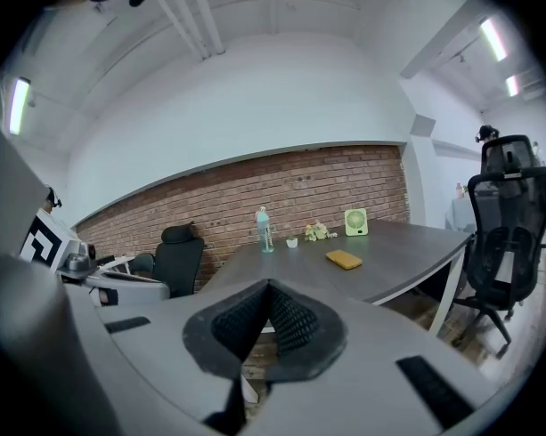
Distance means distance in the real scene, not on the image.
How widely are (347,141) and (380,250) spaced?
86.1cm

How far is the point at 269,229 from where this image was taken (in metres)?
0.789

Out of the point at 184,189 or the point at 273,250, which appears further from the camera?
the point at 184,189

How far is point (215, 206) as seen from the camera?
1.080 m

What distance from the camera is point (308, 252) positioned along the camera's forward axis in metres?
0.678

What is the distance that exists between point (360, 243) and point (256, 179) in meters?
0.855

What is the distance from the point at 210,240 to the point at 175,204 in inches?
19.45

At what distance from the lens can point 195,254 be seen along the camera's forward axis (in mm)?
874

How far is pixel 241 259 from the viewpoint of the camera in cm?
75.0

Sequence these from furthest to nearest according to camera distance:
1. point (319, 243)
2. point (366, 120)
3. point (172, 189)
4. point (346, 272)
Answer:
point (172, 189)
point (366, 120)
point (319, 243)
point (346, 272)

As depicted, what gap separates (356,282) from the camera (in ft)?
1.116

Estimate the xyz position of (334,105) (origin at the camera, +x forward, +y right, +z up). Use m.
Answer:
(0.866, 0.517, 0.939)

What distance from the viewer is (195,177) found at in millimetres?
1065

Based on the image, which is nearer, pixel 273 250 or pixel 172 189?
pixel 273 250

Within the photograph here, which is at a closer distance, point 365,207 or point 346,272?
point 346,272

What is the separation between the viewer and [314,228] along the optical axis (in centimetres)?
87.9

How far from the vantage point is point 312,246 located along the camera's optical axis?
2.486 ft

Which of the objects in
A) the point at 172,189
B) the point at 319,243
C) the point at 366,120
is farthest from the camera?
the point at 172,189

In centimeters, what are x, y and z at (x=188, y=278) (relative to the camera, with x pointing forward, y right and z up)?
(78.6, -57.8, -42.1)

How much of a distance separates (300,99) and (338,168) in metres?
0.665

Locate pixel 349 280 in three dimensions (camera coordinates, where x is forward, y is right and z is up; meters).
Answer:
(0.360, 0.235, -0.193)

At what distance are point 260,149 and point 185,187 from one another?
0.754 m

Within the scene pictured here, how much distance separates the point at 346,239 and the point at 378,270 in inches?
14.76
